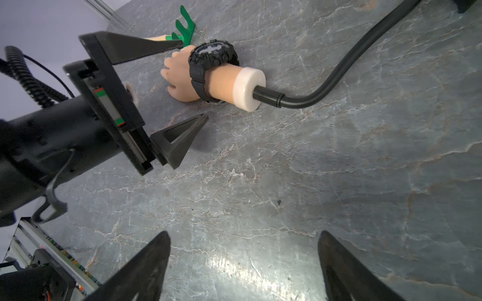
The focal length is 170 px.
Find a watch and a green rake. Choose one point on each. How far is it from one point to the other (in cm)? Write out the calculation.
Watch: at (212, 56), depth ≈ 20.4 cm
Green rake: at (188, 34), depth ≈ 34.0 cm
Gap across the image ≈ 13.1 cm
Depth gap = 34.0 − 20.4 = 13.6 cm
Straight-line distance = √(gap across the image² + depth gap²) = √(13.1² + 13.6²) = 18.9 cm
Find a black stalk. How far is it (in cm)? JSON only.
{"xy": [339, 70], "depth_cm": 18.2}
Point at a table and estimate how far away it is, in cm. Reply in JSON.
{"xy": [326, 182], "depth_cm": 17.2}
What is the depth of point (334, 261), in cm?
7.9
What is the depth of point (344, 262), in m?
0.07
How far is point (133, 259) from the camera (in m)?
0.07
